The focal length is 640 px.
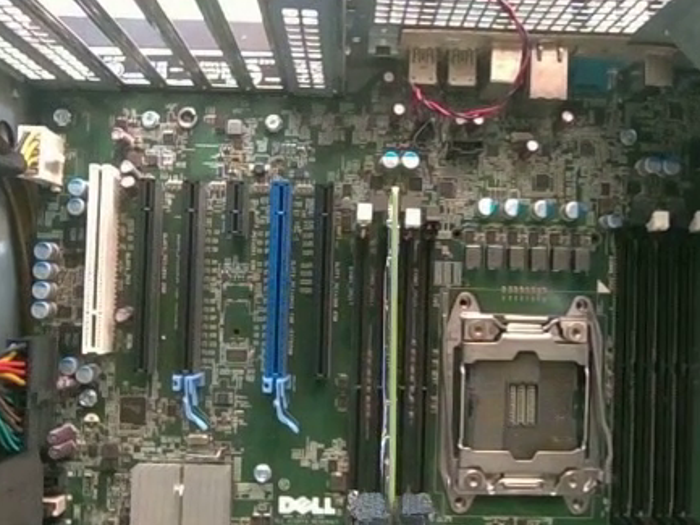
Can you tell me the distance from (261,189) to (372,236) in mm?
57

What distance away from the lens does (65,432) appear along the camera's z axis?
0.291 metres

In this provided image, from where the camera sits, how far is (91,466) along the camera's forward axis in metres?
0.294

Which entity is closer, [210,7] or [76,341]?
[210,7]

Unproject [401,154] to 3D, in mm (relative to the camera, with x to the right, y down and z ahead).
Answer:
(25, -51, 304)

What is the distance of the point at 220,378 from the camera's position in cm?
29.7

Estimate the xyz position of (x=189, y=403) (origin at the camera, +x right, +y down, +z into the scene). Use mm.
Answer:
(-71, 63, 284)

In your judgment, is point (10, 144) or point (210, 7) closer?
point (210, 7)

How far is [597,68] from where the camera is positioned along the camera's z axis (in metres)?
0.296

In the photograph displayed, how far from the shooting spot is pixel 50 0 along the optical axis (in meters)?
0.214

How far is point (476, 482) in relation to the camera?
29.1cm

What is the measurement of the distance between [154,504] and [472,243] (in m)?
0.190

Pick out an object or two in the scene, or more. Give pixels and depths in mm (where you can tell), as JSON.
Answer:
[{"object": "ram", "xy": [393, 336]}, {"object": "socket", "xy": [522, 399], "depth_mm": 295}]

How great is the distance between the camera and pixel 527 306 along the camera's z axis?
0.300 m

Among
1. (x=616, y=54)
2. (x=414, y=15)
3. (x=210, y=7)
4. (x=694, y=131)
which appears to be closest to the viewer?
(x=210, y=7)

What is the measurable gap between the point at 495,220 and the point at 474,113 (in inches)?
2.00

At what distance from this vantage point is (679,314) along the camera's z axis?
0.299m

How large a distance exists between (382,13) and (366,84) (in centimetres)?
4.8
